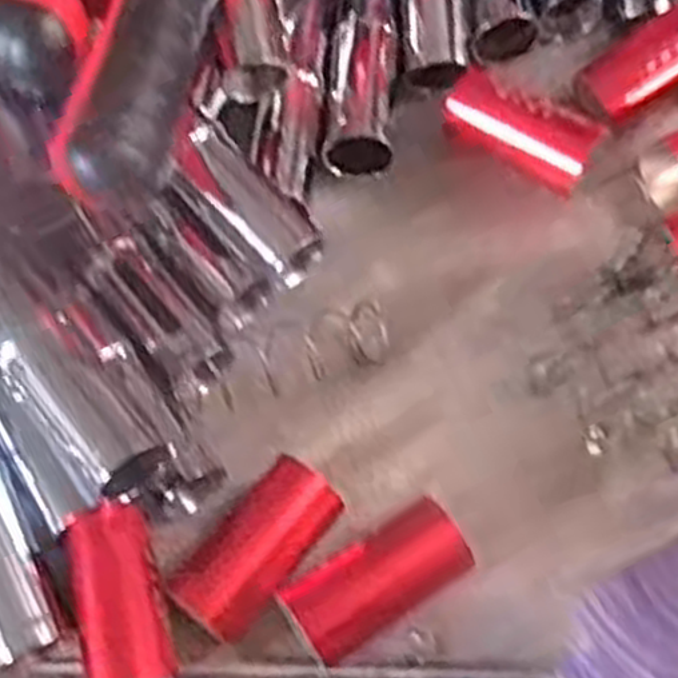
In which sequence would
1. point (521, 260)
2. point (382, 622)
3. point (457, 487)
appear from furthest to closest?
point (521, 260) > point (457, 487) > point (382, 622)

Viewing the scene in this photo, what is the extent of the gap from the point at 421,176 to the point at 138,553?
0.641 feet

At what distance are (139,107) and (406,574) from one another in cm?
17.6

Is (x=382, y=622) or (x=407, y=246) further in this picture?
(x=407, y=246)

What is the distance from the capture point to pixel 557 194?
0.419 metres

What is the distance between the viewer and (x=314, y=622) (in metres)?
0.319

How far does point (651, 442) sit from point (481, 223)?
0.365 feet

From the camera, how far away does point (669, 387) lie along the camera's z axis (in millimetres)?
382

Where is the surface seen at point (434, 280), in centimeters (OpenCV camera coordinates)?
(3.7, -2.3, 41.0)

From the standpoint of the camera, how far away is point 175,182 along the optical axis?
38.7 centimetres

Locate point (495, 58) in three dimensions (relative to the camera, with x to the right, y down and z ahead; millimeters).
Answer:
(68, -121, 458)

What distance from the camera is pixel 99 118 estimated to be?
0.336 meters

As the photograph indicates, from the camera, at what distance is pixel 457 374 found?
0.387 metres

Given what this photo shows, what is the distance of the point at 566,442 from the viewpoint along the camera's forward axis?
1.239 ft

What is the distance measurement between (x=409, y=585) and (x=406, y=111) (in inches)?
8.13

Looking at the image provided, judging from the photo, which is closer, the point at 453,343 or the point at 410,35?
the point at 453,343

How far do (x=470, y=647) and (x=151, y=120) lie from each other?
0.205 metres

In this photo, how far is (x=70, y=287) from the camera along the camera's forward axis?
0.387m

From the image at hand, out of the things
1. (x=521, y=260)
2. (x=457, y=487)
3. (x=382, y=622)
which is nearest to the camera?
(x=382, y=622)

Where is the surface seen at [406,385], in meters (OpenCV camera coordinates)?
(0.025, 0.017, 0.386)

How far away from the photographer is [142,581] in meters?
0.329

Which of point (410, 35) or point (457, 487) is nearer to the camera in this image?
point (457, 487)
